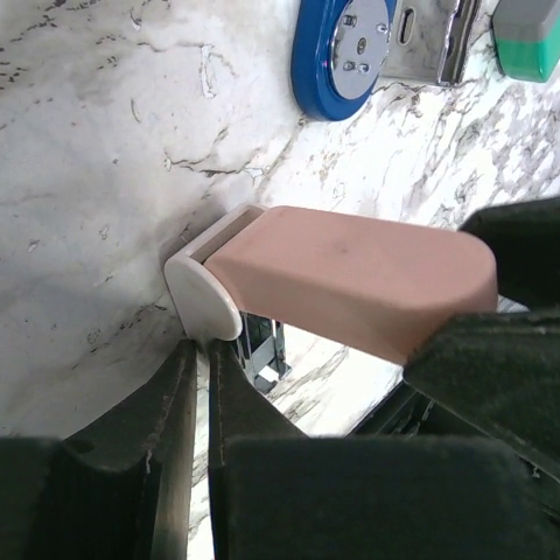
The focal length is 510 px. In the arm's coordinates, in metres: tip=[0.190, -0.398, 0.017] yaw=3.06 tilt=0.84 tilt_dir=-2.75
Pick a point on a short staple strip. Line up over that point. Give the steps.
Short staple strip: pixel (263, 350)
Spot straight below the gripper: (189, 341)
Offset right in the picture ≈ 0.013 m
Offset up in the picture ≈ -0.001 m
Picture right, in the arm's axes = (cos(yaw), sin(yaw)) = (cos(3.06), sin(3.06)) = (-0.997, 0.082)
Picture up, in the arm's axes = (-sin(yaw), cos(yaw)) = (-0.082, -0.997)
Move = offset right × picture right + offset up × picture up = 0.013 × (-0.997, 0.082) + (-0.001) × (-0.082, -0.997) = (-0.013, 0.002) m
New position = tip + move = (0.190, -0.398) + (-0.013, 0.002) = (0.177, -0.396) m
Distance to move = √((-0.013)² + 0.002²) = 0.013 m
Already lined up (within 0.02 m)? 0.013 < 0.02, so yes
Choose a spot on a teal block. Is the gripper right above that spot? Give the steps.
Teal block: pixel (533, 29)
Spot straight below the gripper: (189, 341)
Offset right in the picture ≈ 0.173 m
Offset up in the picture ≈ 0.080 m
Picture right, in the arm's axes = (cos(yaw), sin(yaw)) = (cos(3.06), sin(3.06)) = (-0.997, 0.082)
Picture up, in the arm's axes = (-sin(yaw), cos(yaw)) = (-0.082, -0.997)
Move = offset right × picture right + offset up × picture up = 0.173 × (-0.997, 0.082) + 0.080 × (-0.082, -0.997) = (-0.179, -0.066) m
New position = tip + move = (0.190, -0.398) + (-0.179, -0.066) = (0.011, -0.464) m
Distance to move = √((-0.179)² + (-0.066)²) = 0.191 m
Lined up (within 0.02 m)? 0.191 ≥ 0.02, so no
